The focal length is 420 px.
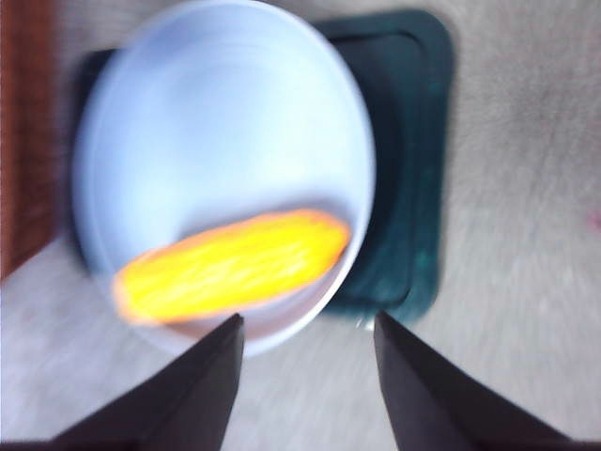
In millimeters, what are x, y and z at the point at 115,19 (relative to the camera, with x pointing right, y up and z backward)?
(-138, 147, -305)

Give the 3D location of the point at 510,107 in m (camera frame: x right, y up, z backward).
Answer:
(0.096, 0.055, -0.201)

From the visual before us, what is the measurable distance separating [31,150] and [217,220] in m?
0.152

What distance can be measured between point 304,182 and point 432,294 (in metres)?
0.092

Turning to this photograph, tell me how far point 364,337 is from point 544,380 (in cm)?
8.7

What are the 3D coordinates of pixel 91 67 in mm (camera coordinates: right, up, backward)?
(-158, 115, -310)

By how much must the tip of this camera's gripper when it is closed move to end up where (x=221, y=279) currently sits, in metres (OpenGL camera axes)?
(-0.046, 0.001, -0.095)

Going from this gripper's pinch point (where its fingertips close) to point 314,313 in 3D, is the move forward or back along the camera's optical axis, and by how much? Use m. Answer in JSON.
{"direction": "forward", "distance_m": 0.088}

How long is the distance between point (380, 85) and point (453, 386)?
0.581 feet

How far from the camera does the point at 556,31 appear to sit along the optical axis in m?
0.191

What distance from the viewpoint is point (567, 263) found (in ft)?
0.635

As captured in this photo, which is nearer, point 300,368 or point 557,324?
point 557,324

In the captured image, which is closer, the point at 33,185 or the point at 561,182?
the point at 561,182

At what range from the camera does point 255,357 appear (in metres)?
0.266

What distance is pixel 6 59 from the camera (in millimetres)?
272

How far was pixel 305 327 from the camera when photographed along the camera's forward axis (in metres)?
0.251

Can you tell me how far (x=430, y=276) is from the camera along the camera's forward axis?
8.40 inches

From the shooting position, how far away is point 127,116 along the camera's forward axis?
0.277 meters

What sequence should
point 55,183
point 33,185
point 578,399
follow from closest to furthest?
point 578,399 < point 33,185 < point 55,183

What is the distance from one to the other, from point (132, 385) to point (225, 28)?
0.827ft

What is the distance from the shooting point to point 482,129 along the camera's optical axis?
207mm

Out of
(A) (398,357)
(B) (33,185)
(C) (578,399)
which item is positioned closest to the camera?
(A) (398,357)

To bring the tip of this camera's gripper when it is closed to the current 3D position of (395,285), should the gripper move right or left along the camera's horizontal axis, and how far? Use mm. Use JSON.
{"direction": "right", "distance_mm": 45}

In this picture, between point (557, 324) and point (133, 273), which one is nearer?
point (557, 324)

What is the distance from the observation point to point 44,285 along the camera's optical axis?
1.146 ft

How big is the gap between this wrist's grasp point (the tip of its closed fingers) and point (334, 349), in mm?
128

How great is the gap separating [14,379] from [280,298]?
289 mm
